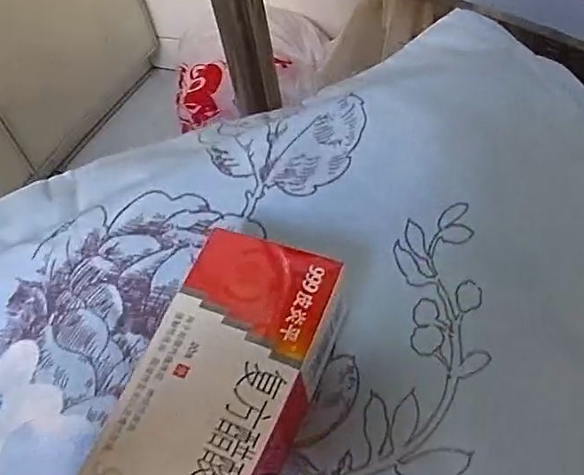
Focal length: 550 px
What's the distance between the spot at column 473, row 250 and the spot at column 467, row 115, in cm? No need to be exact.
5
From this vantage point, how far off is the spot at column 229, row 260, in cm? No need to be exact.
15
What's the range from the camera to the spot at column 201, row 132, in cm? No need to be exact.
19
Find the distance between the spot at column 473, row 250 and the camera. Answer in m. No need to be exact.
0.17
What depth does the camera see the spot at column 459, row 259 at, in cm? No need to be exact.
17
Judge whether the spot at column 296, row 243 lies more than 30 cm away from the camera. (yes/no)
No.
